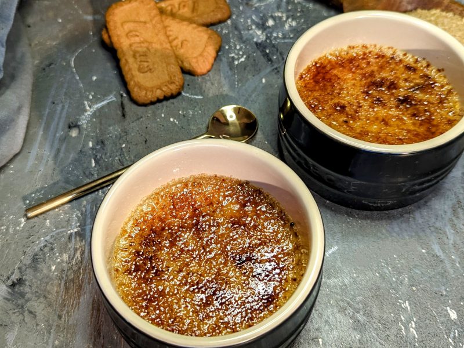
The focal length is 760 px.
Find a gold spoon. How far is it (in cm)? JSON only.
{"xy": [217, 127], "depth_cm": 39.0}
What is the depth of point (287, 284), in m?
0.312
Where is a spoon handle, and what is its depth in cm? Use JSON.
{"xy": [83, 190], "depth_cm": 36.9}
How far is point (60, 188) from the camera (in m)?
0.376
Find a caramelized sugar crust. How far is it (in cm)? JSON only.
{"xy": [208, 256], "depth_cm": 32.2}
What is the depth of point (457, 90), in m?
0.370
